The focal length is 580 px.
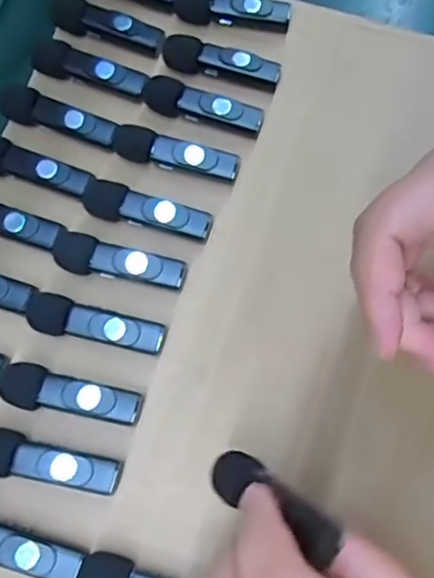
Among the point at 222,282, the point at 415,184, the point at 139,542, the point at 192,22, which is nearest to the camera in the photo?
the point at 415,184

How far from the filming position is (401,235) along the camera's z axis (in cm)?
18.3

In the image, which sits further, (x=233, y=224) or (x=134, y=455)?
(x=233, y=224)

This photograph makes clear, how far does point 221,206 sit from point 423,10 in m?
0.20

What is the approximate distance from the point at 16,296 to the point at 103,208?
0.06 m

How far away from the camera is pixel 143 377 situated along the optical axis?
28.7cm

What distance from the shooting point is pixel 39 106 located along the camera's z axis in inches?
12.29

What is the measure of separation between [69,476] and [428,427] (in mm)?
166

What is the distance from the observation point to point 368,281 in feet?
0.61

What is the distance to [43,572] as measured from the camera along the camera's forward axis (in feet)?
0.84

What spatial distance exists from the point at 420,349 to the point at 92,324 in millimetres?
150

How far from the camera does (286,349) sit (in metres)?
0.29

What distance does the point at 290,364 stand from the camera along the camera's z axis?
0.951ft

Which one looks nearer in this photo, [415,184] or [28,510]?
[415,184]

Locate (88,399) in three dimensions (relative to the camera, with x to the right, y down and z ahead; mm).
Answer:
(-57, 49, 270)

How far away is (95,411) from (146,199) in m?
0.10

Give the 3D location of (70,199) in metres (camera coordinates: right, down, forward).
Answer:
(-0.075, -0.047, 0.306)

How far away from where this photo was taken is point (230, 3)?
32.0 cm

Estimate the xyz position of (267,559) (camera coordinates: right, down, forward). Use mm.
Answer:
(15, 79, 173)

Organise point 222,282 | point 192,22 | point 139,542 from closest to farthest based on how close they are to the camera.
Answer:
1. point 139,542
2. point 222,282
3. point 192,22

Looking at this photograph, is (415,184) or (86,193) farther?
(86,193)

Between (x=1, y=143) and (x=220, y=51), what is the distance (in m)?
0.12

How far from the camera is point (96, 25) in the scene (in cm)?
32.0
